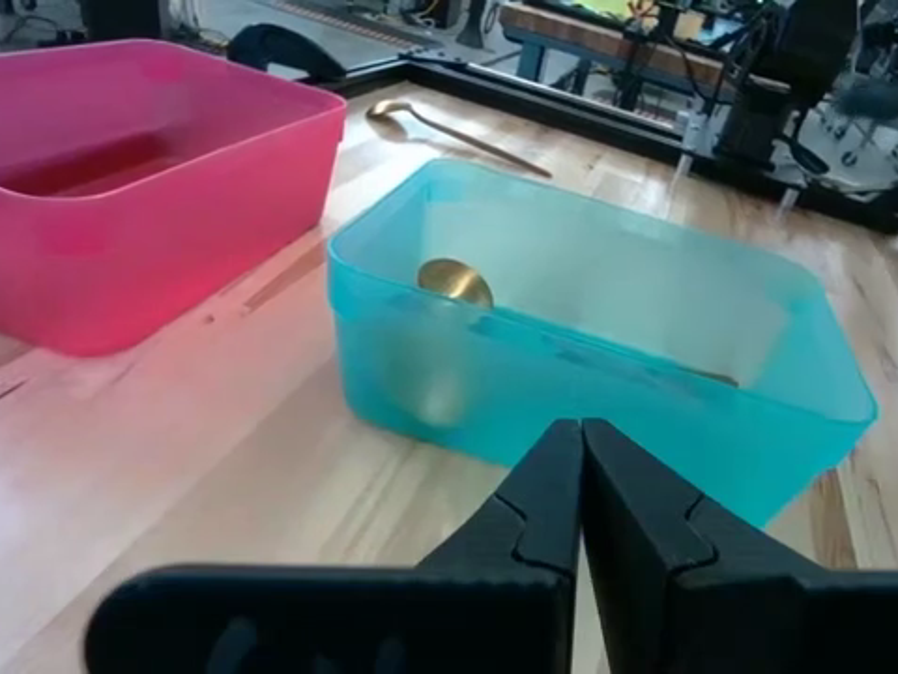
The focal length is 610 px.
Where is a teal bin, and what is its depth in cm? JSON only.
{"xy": [648, 311], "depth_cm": 30.8}
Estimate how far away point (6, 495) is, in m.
0.174
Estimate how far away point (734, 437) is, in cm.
19.2
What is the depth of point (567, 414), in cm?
20.2
